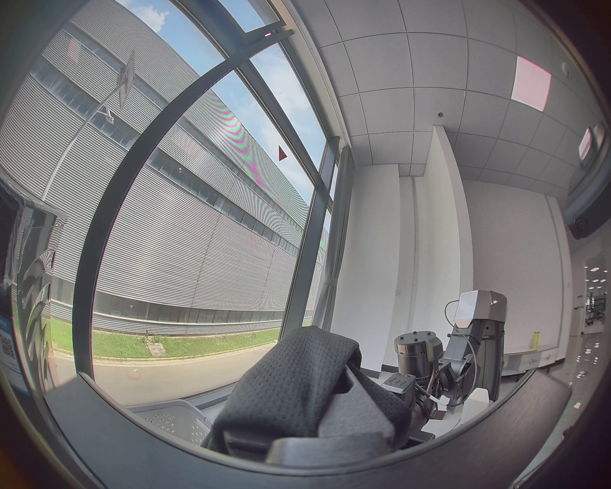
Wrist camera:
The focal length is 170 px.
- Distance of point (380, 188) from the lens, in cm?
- 209.0 cm
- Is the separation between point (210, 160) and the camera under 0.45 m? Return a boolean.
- false
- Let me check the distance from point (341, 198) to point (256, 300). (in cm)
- 150.0 cm
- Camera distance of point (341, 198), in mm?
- 1939 mm
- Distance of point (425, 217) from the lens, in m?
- 1.890 m
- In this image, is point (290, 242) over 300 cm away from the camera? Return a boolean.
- false
